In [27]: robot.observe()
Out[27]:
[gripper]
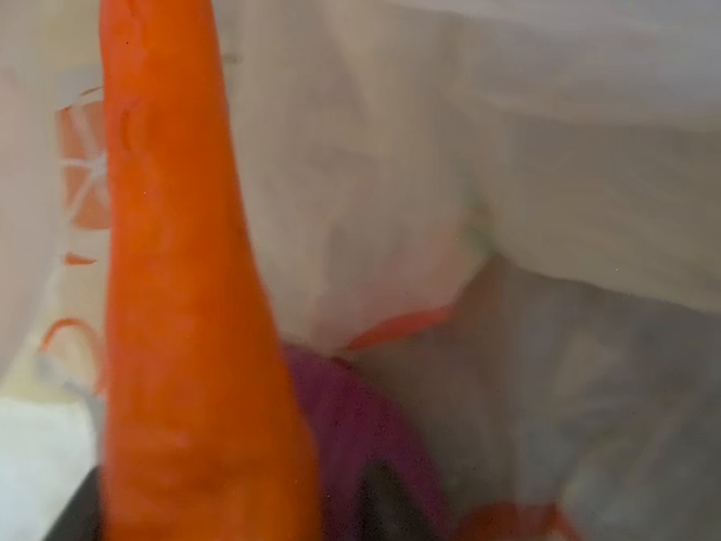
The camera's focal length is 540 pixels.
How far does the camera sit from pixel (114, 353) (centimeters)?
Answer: 7.6 cm
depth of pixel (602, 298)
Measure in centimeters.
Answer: 12.8 cm
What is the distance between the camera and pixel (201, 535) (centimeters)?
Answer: 7.1 cm
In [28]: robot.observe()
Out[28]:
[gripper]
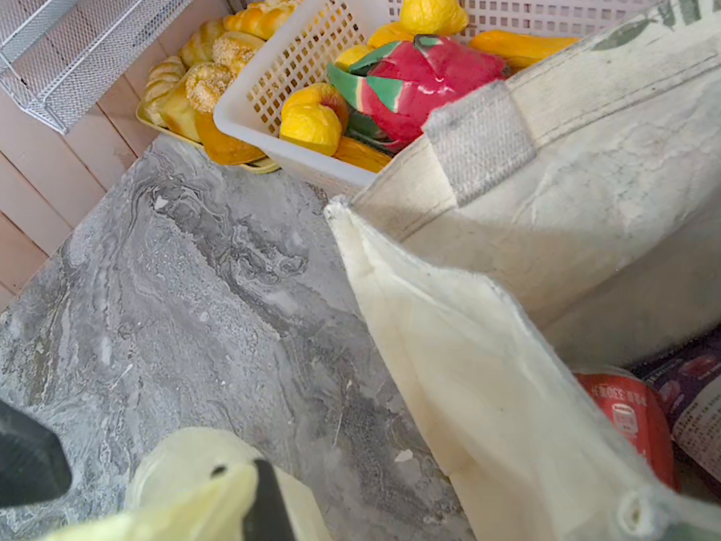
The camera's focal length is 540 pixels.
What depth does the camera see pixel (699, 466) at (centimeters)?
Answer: 34.1 cm
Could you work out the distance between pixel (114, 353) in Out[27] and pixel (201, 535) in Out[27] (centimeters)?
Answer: 2.6 cm
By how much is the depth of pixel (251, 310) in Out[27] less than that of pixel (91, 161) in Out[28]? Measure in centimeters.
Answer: 59.7 cm
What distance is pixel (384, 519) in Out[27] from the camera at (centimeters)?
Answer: 8.6 cm
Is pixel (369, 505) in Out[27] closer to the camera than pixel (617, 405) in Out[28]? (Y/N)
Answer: Y
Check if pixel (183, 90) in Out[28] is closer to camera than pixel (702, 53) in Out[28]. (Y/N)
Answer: N
